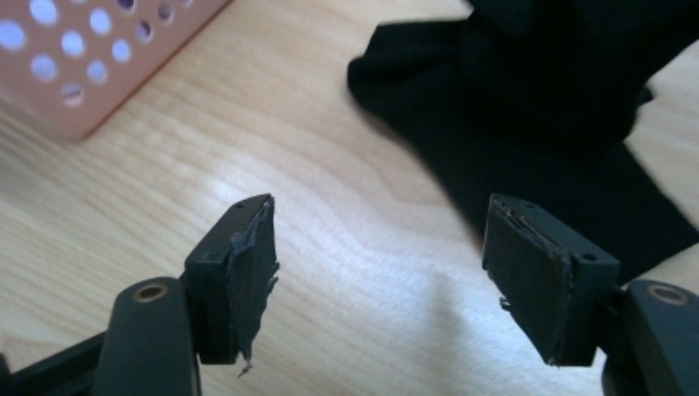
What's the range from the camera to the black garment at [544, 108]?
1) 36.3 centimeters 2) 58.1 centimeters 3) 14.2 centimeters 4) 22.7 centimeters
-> 3)
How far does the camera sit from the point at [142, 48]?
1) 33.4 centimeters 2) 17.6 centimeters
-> 2)
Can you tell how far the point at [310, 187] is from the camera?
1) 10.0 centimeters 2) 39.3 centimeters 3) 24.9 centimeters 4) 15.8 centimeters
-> 4)
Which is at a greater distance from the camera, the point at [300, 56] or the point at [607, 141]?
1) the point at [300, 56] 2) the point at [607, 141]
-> 1)
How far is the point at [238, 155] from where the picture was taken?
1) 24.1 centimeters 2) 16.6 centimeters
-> 2)
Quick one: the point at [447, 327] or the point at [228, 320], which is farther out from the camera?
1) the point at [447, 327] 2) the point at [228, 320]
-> 1)
